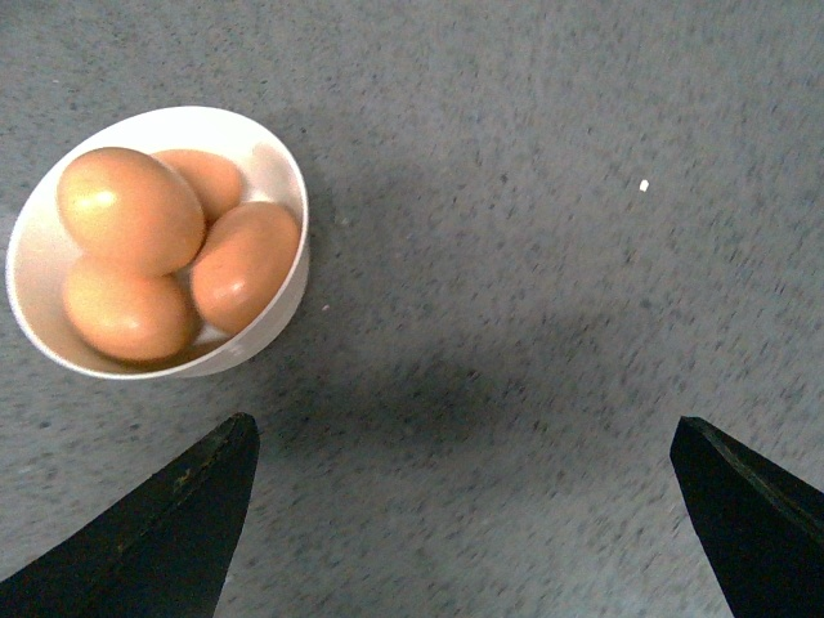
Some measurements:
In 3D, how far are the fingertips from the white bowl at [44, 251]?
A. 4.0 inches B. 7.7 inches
B.

